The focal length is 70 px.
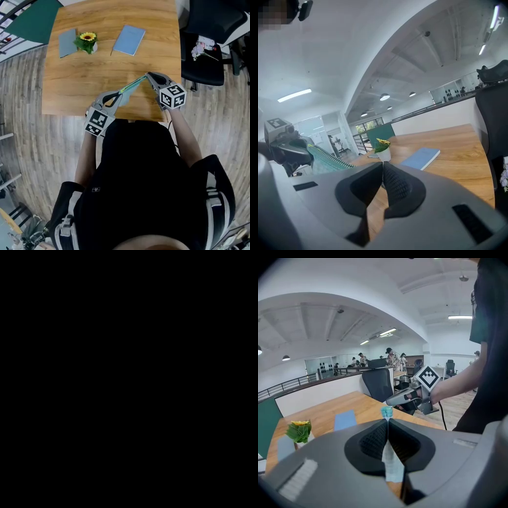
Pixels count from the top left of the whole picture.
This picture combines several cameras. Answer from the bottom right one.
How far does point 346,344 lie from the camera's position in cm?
512.1

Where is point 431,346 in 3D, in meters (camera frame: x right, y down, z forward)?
(2.624, -2.001, 3.289)

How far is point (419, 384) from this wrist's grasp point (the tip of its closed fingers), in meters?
0.153

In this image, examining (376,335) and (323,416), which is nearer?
(323,416)

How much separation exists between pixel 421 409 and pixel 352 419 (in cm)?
44.3

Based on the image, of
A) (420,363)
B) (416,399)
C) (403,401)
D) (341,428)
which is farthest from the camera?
(420,363)

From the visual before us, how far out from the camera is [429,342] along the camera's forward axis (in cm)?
329.3

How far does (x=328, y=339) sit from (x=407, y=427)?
19.209ft

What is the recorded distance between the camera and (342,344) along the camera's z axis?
4.929 metres

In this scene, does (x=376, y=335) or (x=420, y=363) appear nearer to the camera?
(x=420, y=363)

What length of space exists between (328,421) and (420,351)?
4.745m

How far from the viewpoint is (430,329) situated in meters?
2.985

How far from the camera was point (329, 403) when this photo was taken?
670 mm

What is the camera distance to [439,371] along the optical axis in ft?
11.081

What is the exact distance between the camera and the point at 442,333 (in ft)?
8.807

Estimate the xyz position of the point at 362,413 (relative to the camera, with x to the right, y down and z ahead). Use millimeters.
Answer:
(-156, 229, 534)

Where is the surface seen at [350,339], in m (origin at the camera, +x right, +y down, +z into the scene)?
(-2.645, -3.450, 5.204)

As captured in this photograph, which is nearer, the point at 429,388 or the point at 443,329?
the point at 429,388

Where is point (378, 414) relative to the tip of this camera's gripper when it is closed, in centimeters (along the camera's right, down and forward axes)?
(-5.5, 17.5, 40.0)

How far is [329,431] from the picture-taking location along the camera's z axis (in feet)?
1.164

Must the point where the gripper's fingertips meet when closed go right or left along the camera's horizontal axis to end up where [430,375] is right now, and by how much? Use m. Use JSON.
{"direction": "right", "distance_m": 0.129}

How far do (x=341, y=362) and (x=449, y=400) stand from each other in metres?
6.550

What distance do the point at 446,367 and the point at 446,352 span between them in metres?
0.758

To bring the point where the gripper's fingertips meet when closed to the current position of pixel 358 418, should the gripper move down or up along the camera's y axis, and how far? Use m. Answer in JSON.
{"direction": "down", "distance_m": 0.194}

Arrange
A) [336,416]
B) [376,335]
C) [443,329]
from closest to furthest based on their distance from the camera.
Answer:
[336,416] < [443,329] < [376,335]

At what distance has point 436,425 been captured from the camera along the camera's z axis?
0.339m

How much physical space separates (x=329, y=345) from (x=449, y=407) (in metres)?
7.023
